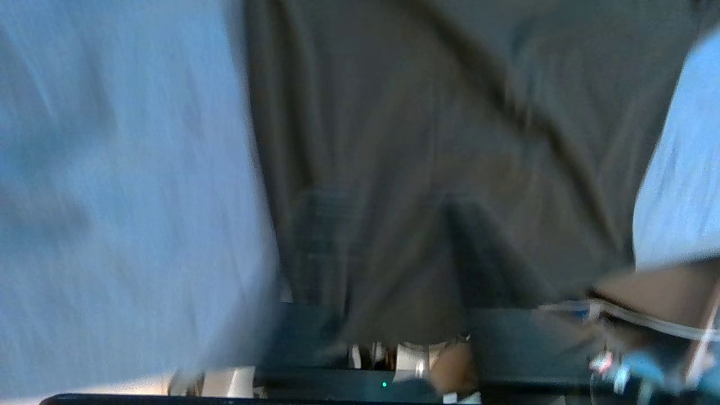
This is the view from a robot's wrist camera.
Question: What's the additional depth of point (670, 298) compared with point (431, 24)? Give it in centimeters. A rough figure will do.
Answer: About 88 cm.

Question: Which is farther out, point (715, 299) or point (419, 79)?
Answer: Point (715, 299).

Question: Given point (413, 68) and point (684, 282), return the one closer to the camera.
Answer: Point (413, 68).

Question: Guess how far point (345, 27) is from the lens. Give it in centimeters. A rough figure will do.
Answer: About 22 cm.

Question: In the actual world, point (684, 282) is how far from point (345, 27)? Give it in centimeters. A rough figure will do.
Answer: About 137 cm.

